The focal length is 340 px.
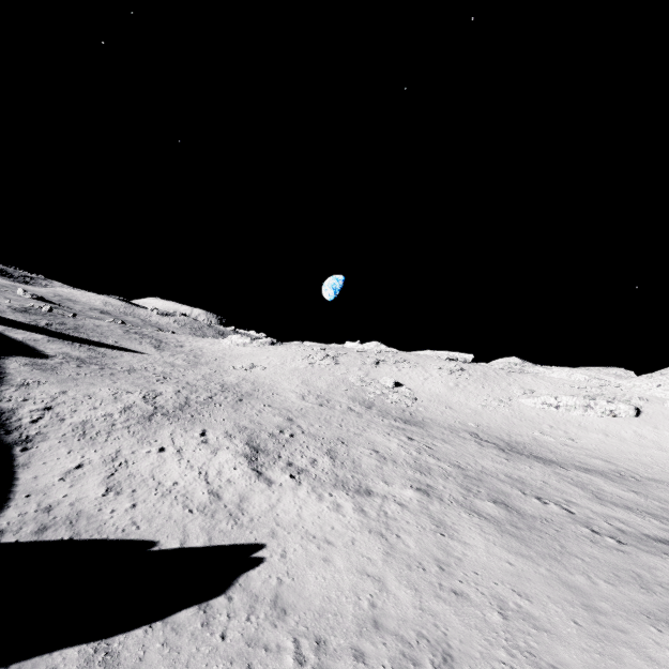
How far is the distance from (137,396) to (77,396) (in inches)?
158

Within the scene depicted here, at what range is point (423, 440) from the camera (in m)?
28.4

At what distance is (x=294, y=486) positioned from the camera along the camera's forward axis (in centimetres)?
1735

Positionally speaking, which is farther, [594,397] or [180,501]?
[594,397]

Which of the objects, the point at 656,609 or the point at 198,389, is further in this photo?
the point at 198,389

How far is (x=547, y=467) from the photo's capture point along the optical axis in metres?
26.5

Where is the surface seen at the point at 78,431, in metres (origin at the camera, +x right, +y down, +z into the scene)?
(-14.70, 5.67, 19.65)

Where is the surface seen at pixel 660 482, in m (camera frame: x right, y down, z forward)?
(25.87, 11.80, 26.94)

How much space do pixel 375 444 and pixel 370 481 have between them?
6592mm

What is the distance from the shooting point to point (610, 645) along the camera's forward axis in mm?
8590

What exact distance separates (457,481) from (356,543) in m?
9.67

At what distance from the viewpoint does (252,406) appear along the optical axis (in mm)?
31237

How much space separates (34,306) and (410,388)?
84103 millimetres

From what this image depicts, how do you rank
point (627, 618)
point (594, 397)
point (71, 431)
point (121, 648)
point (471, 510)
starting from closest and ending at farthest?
1. point (121, 648)
2. point (627, 618)
3. point (471, 510)
4. point (71, 431)
5. point (594, 397)

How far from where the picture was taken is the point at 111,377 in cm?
3247

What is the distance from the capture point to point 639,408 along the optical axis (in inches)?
1689

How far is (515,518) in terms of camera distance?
52.2 feet

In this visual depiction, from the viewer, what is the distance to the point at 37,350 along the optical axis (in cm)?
3770

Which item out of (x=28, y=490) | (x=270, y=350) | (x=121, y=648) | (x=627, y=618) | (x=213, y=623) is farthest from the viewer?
(x=270, y=350)

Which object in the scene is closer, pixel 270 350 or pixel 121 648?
pixel 121 648

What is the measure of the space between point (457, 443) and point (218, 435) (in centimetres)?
1973

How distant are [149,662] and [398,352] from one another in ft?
199

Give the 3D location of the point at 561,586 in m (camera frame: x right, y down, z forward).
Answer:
(7.44, 8.29, 11.12)
